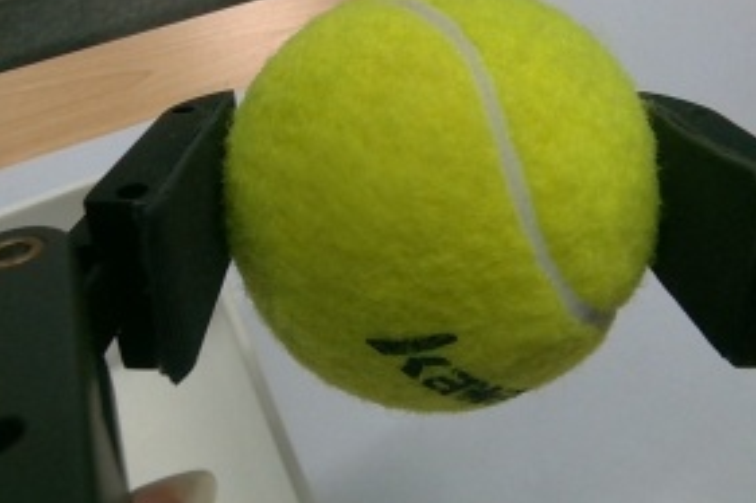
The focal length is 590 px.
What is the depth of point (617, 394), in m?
0.242
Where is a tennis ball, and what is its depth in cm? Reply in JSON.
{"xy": [439, 160], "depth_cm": 5.9}
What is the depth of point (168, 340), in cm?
7.6
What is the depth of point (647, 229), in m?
0.074
